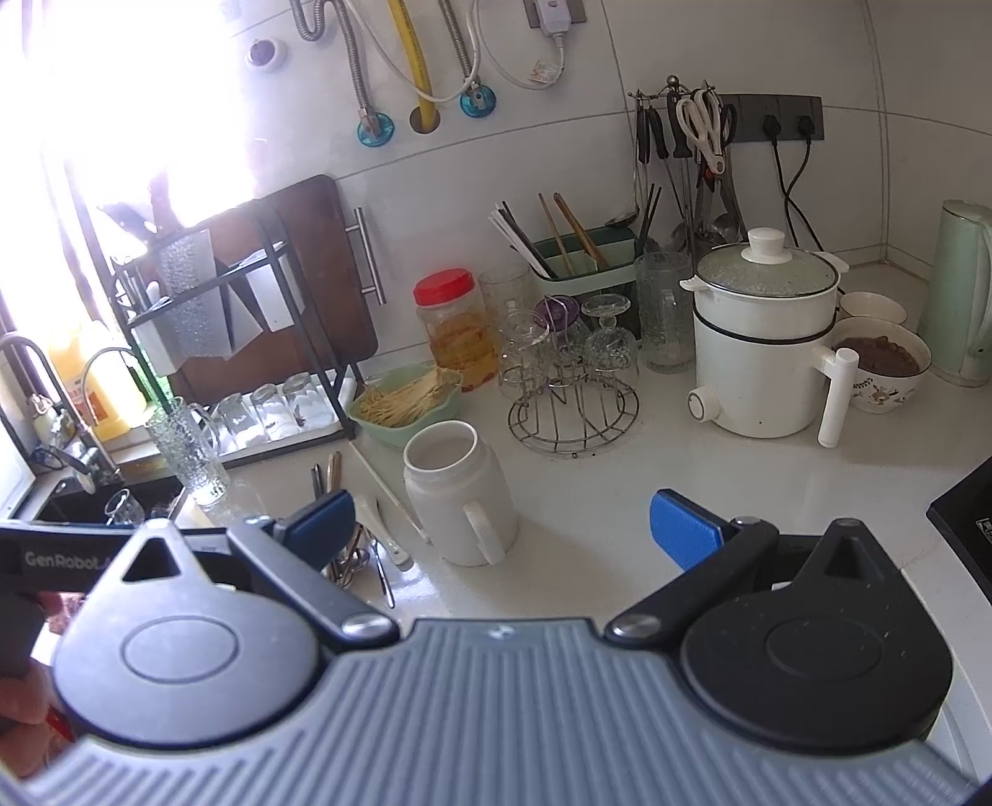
**If paint floods the photo upward from the bottom, does the red-lidded jar at pixel (x=449, y=301) stay clear of it longer than the white jar at pixel (x=456, y=482)?
[A] no [B] yes**
B

**Coming at the white cooker from the same side as the red-lidded jar at pixel (x=449, y=301): is that the left or right in the camera image?
[A] right [B] left**
B

**If a flash went off at the camera, which object would its light reach last, the red-lidded jar at pixel (x=449, y=301) or the white cooker?
[A] the white cooker [B] the red-lidded jar**
B

**If the red-lidded jar at pixel (x=449, y=301) tows the white cooker behind it, which way is the pair heading in the image, right or left?
[A] left [B] right**
A

